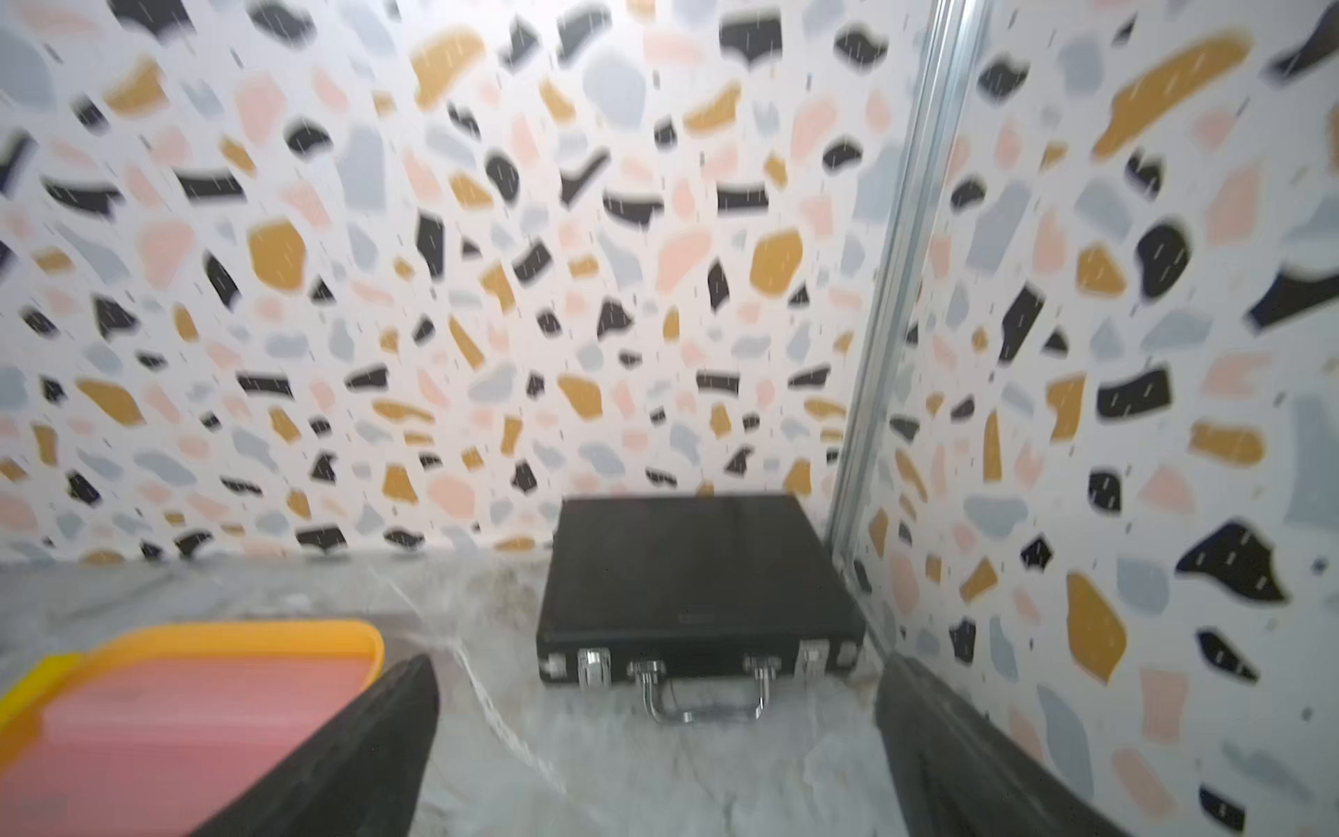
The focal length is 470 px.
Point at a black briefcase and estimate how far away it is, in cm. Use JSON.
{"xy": [690, 585], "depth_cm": 44.1}
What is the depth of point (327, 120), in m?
0.432
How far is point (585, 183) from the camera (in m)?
0.467
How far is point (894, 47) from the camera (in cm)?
43.6
